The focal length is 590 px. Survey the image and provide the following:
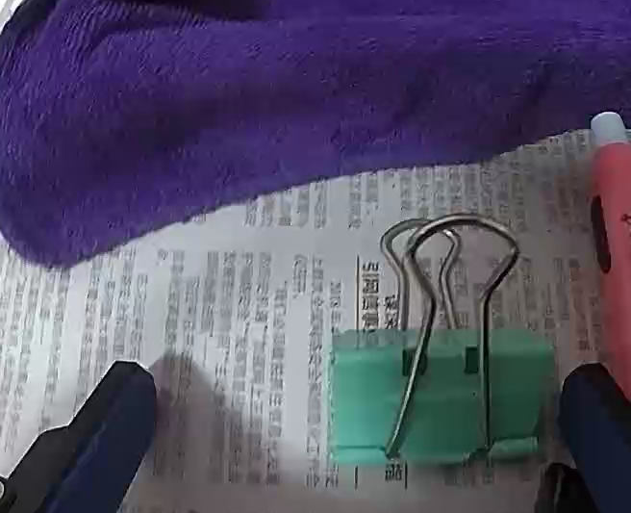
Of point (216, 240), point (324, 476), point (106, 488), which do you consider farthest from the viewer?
point (216, 240)

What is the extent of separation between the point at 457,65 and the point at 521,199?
39 mm

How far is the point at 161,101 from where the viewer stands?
0.370ft

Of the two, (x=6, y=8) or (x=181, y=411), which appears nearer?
(x=181, y=411)

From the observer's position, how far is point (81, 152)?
11.7 centimetres

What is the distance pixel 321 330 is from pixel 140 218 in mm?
48

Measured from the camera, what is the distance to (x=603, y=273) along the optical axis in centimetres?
12.4

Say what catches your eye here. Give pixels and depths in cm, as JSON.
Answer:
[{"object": "green binder clip", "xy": [441, 397], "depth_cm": 10.6}]

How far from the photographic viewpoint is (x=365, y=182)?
139mm

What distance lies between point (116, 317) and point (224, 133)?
4.7cm

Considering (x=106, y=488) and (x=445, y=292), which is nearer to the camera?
(x=106, y=488)

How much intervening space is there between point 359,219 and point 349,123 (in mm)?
23

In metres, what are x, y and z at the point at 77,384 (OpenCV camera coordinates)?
(-0.053, 0.029, 0.121)

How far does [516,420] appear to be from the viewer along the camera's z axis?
106 mm

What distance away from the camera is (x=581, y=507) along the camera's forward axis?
0.097 metres

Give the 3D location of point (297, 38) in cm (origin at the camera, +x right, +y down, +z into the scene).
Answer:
(-0.4, -4.3, 11.1)

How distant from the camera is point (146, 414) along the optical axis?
0.358 ft

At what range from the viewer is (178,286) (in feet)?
0.426
